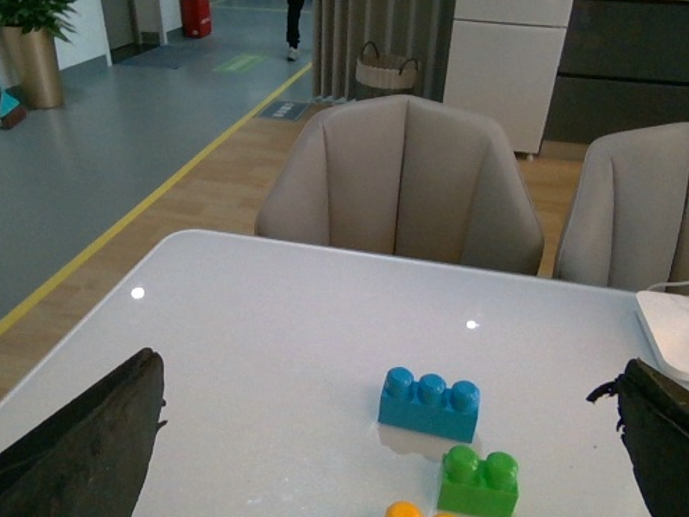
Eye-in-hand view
* **camera depth of point x=159, y=261 (centimeters):** 83
* **camera depth of the green brick at x=478, y=482 (centimeters):** 46
* **distance from camera to the blue brick at x=429, y=403 (centimeters):** 53
* **closer to camera (point x=239, y=431 vs point x=645, y=252):** point x=239, y=431
* **depth of point x=668, y=142 (centimeters):** 88
